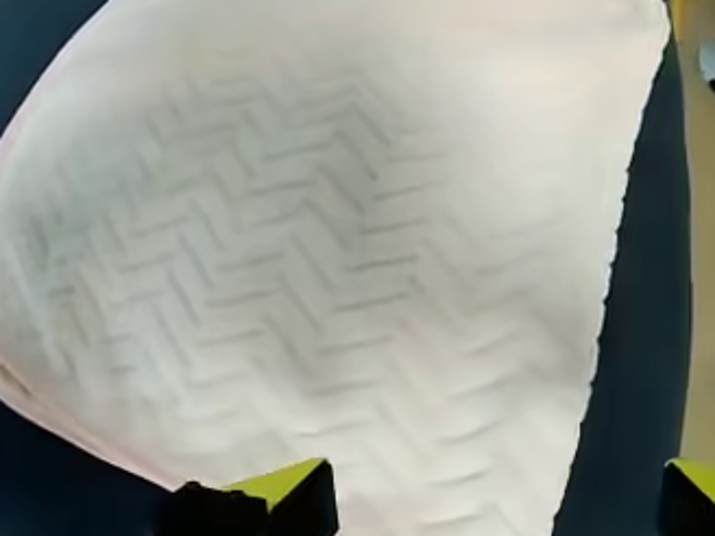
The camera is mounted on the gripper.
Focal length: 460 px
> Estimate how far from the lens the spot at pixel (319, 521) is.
98 mm.
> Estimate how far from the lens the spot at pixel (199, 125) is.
224 mm.
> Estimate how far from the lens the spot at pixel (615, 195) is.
189 mm.
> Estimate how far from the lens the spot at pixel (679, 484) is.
77 mm.
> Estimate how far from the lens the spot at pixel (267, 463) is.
172 mm.
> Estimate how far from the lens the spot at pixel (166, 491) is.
179 mm.
